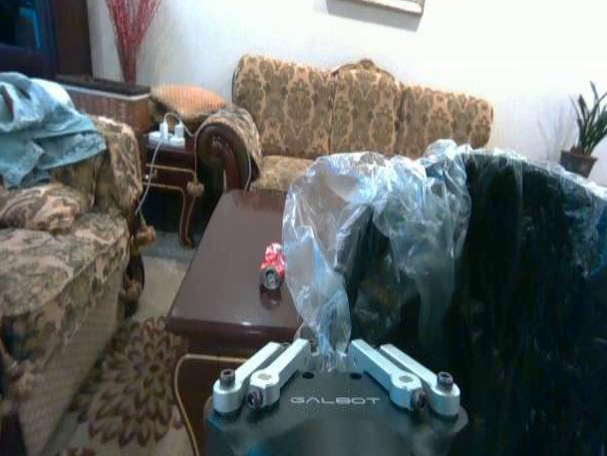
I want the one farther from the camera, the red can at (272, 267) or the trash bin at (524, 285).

the red can

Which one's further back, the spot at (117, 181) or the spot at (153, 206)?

the spot at (153, 206)

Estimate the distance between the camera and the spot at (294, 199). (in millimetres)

228 mm

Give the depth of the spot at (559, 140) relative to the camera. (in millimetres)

2937 mm

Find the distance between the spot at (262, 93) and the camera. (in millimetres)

2394 mm

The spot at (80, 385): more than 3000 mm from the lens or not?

no

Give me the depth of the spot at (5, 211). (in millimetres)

1073 mm

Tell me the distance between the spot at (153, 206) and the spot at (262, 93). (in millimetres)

968 mm

